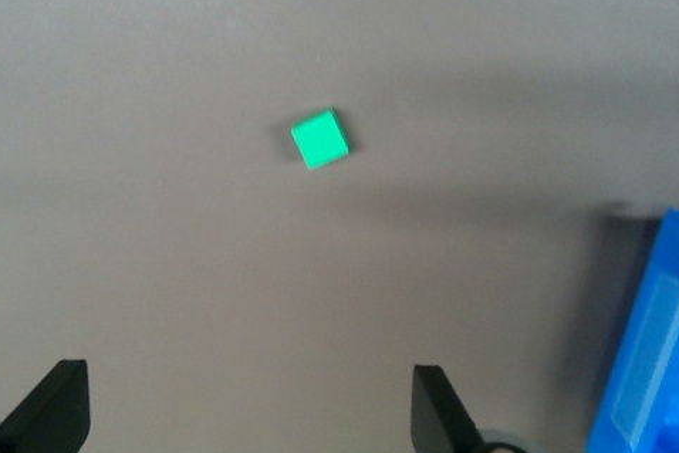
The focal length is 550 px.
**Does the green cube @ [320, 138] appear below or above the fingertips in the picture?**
In the picture, the green cube @ [320, 138] is above the fingertips.

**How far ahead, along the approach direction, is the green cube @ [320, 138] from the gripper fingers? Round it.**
Roughly 29 cm ahead of the tips.

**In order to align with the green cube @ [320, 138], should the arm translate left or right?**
That's right.

